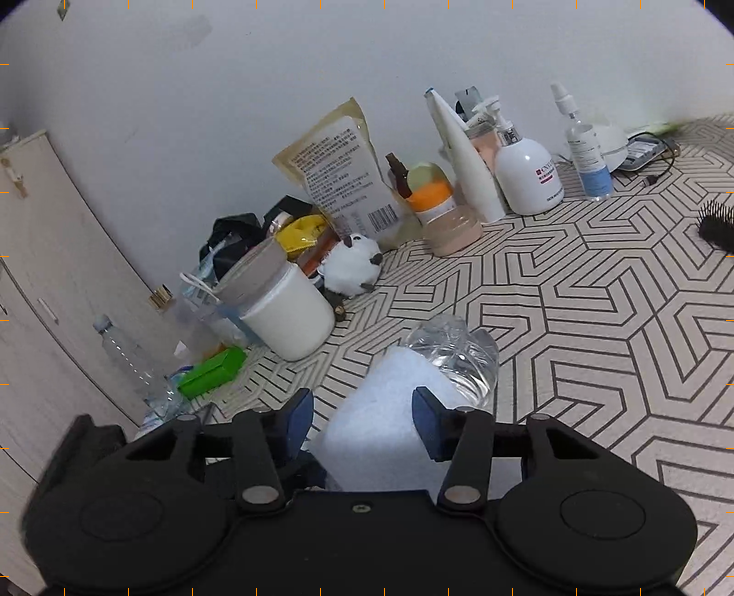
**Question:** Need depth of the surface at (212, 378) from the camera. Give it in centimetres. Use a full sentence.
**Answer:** The range from the camera to the surface at (212, 378) is 51.7 centimeters.

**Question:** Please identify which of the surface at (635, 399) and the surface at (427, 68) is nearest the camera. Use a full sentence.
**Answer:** Depth-wise, of the surface at (635, 399) and the surface at (427, 68), the nearer is the surface at (635, 399).

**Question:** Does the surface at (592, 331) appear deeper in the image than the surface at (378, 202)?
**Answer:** no

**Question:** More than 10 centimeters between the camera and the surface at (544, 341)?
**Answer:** yes

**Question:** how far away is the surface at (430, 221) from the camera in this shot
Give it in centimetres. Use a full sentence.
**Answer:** Relative to the camera, the surface at (430, 221) sits at a depth of 45.1 centimeters.

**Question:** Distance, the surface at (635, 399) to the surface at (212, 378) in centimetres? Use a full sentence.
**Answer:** The distance separating the surface at (635, 399) and the surface at (212, 378) is roughly 54.7 centimeters.

